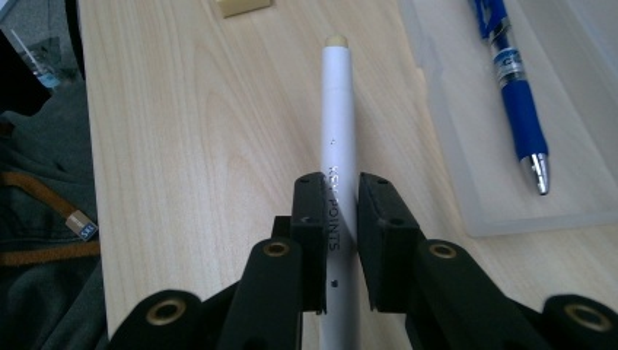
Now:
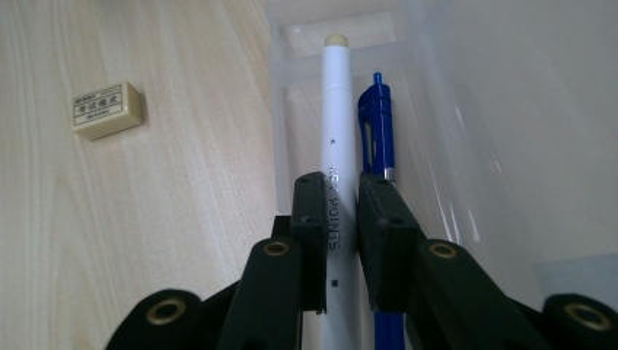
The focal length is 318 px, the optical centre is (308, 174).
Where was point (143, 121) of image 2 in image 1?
[272, 4]
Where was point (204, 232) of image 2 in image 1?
hidden
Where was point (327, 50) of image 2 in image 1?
moved
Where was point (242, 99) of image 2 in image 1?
out of view
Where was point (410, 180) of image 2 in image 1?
[516, 39]
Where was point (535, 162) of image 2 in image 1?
out of view
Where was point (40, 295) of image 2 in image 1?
[190, 125]
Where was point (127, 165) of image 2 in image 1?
[260, 34]
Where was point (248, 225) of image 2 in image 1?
[379, 71]
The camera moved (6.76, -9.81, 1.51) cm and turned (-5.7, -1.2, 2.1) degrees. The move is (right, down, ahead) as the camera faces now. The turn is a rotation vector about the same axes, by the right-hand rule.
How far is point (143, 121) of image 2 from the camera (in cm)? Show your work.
Same point in image 1: (272, 4)
Lens distortion: small
With the camera's turn undone = (272, 4) rotated by (5.7, 1.2, -2.1) degrees = (270, -37)
Disparity in y = -37 − 121 = -158 px
Pixels from centre = -37 − 174 = -211 px
Depth = (focal length × move down − pixels from centre × move ahead) ÷ disparity = (318 × (-9.81) − (-211) × 1.51) ÷ (-158) = (-3119.58 − (-318.61)) ÷ (-158) = -2800.97 ÷ (-158) = 17.7 cm
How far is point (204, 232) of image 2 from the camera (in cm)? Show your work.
Same point in image 1: hidden, so can't triangulate
Depth by eye ≈ 15.1 cm
